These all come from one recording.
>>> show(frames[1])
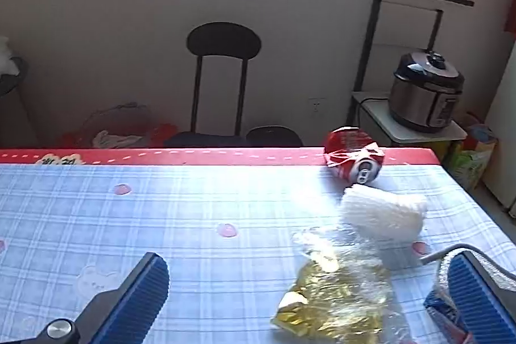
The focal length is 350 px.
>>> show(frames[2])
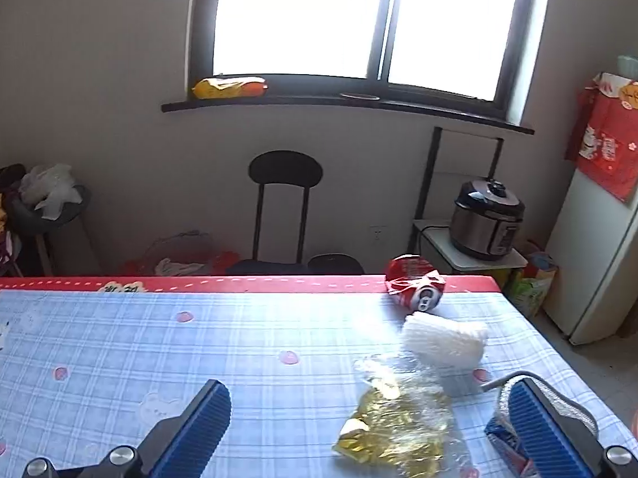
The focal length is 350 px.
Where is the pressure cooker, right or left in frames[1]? right
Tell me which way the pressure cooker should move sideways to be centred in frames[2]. left
